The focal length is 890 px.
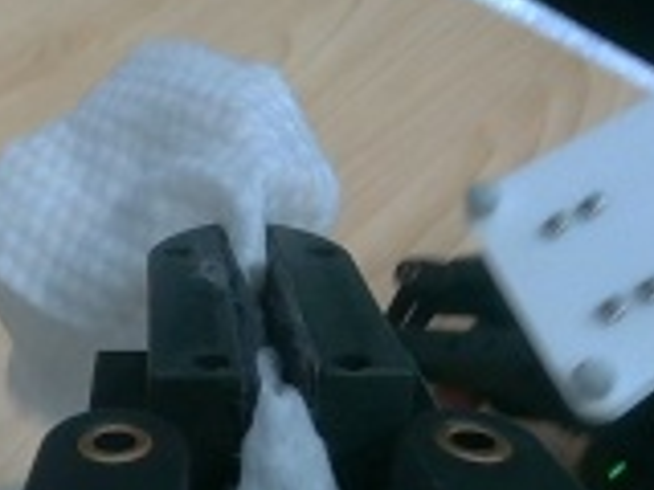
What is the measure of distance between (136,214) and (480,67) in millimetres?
339

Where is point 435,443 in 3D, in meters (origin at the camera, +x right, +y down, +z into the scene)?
(0.008, 0.016, 0.073)

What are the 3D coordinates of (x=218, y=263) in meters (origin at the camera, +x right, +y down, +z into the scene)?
(-0.012, 0.002, 0.096)

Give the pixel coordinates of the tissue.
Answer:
[153,193]

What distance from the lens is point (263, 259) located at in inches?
4.13

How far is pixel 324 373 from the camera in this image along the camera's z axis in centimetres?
7.9

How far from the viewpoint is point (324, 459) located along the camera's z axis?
80 mm

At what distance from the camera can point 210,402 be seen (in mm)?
78

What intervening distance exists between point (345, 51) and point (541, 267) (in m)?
0.260

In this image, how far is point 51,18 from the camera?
38.6 centimetres

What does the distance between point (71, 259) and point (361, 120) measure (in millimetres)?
280

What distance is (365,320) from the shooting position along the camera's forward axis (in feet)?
0.297

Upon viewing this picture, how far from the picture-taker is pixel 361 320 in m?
0.090

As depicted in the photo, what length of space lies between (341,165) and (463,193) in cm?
5.0

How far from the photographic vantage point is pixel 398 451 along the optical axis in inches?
2.93
